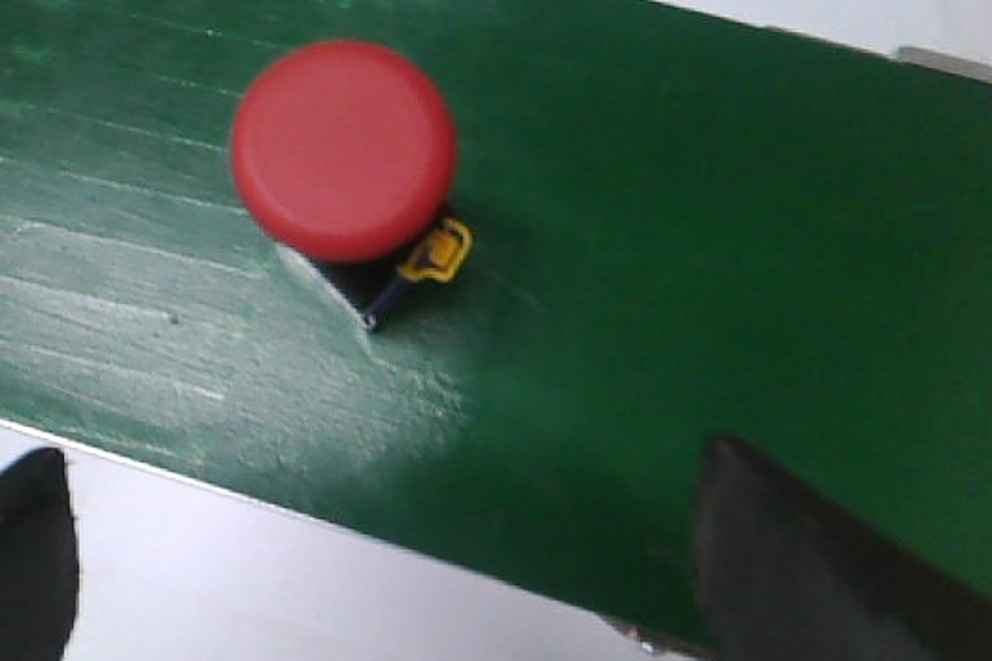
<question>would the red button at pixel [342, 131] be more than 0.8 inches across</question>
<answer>yep</answer>
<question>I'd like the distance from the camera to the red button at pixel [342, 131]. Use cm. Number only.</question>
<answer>15.8</answer>
